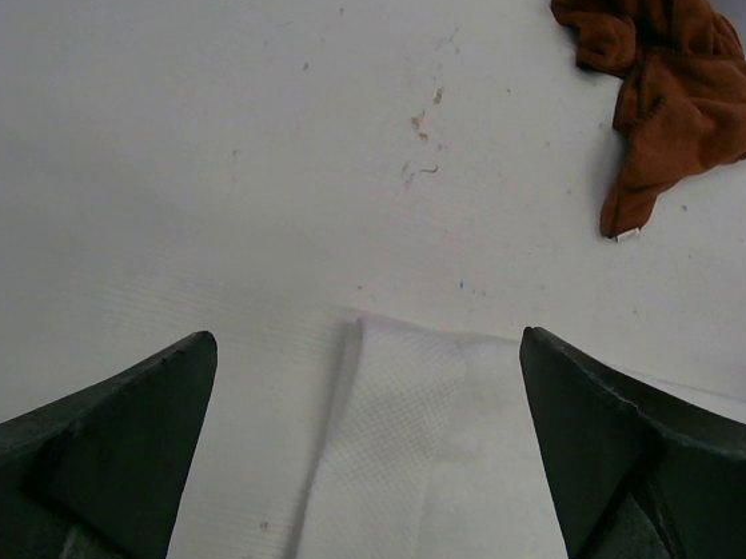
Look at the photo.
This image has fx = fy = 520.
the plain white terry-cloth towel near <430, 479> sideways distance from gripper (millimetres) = right 29
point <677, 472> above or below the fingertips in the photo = below
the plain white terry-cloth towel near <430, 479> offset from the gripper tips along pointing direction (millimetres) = 32
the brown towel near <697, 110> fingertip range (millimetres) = 434
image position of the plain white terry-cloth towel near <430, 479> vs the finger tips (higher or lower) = lower
